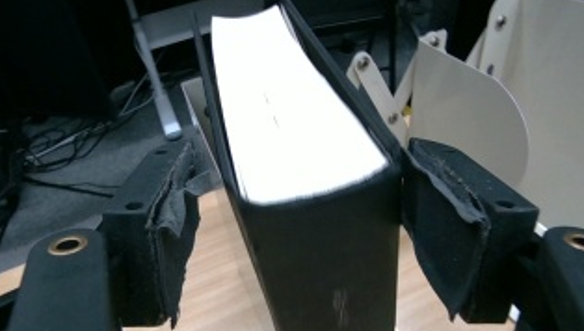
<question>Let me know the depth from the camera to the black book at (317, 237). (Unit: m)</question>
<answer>0.093 m</answer>
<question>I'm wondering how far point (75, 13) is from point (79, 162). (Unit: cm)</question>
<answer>56.4 cm</answer>
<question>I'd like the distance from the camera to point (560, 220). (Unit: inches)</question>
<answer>12.6 in</answer>
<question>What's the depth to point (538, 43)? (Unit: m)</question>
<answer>0.289 m</answer>
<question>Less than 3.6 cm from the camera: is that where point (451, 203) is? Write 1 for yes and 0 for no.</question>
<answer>0</answer>
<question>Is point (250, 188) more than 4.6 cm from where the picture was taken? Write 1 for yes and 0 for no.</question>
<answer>1</answer>
